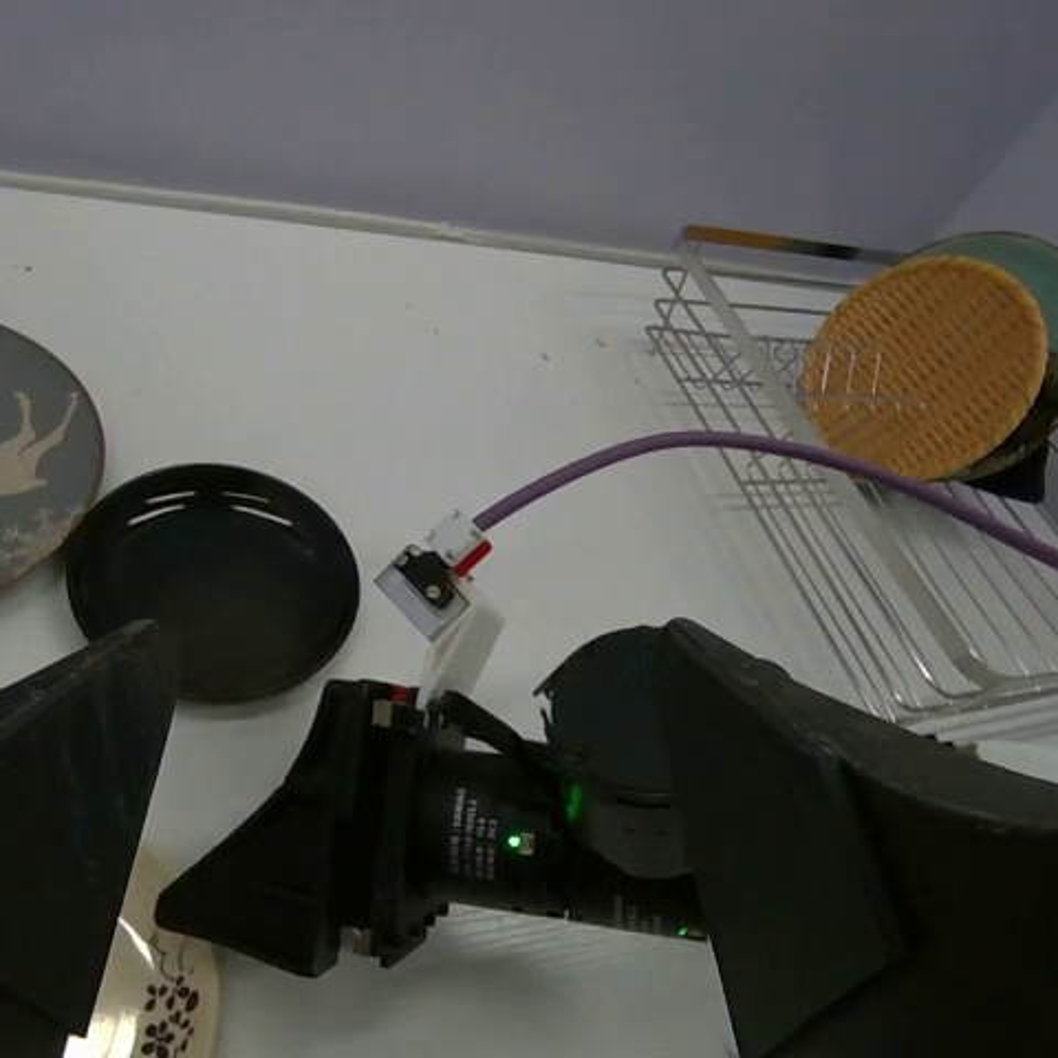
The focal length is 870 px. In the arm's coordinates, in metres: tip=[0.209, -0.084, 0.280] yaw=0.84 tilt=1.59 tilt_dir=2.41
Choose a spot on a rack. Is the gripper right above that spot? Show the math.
Rack: pixel (937, 622)
Spot straight below the gripper: (237, 996)
Offset right in the image ≈ 0.345 m
Offset up in the image ≈ 0.186 m
Image right, in the arm's axes = (cos(yaw), sin(yaw)) = (cos(0.84), sin(0.84)) = (0.667, 0.745)
Image up, in the arm's axes = (-sin(yaw), cos(yaw)) = (-0.745, 0.667)
Move = offset right · image right + offset up · image up = 0.345 · (0.667, 0.745) + 0.186 · (-0.745, 0.667) = (0.092, 0.381) m
Goal = tip + move = (0.209, -0.084) + (0.092, 0.381) = (0.301, 0.297) m
Distance to move = √(0.092² + 0.381²) = 0.392 m
Lined up (within 0.02 m)? 0.392 ≥ 0.02, so no
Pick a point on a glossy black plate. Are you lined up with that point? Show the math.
Glossy black plate: pixel (212, 552)
Spot straight below the gripper: (237, 996)
Offset right in the image ≈ -0.046 m
Offset up in the image ≈ 0.216 m
Image right, in the arm's axes = (cos(yaw), sin(yaw)) = (cos(0.84), sin(0.84)) = (0.667, 0.745)
Image up, in the arm's axes = (-sin(yaw), cos(yaw)) = (-0.745, 0.667)
Move = offset right · image right + offset up · image up = -0.046 · (0.667, 0.745) + 0.216 · (-0.745, 0.667) = (-0.192, 0.110) m
Goal = tip + move = (0.209, -0.084) + (-0.192, 0.110) = (0.017, 0.026) m
Distance to move = √((-0.192)² + 0.110²) = 0.221 m
Lined up (within 0.02 m)? 0.221 ≥ 0.02, so no
